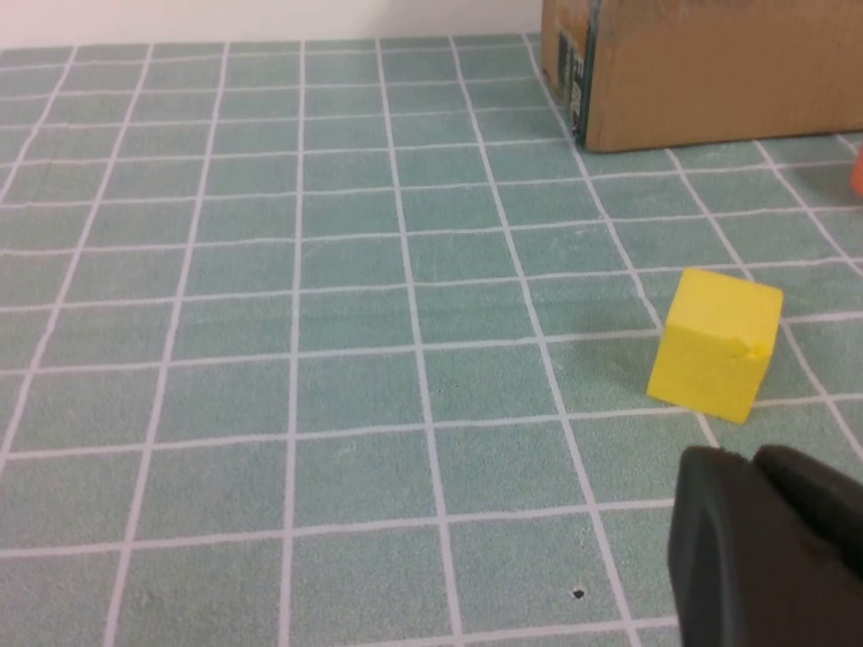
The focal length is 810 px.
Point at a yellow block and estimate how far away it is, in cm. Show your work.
Pixel: (715, 343)
Opposite edges: (698, 411), (737, 277)
Size in pixels = √((737 - 698)² + (411 - 277)²) = 140 px
Physical size ≈ 4.9 cm
Depth = focal length · physical size / size in pixels = 810 · 4.9 / 140 = 28.4 cm
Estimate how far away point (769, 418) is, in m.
0.29
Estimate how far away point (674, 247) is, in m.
0.37
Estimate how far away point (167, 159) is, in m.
0.43
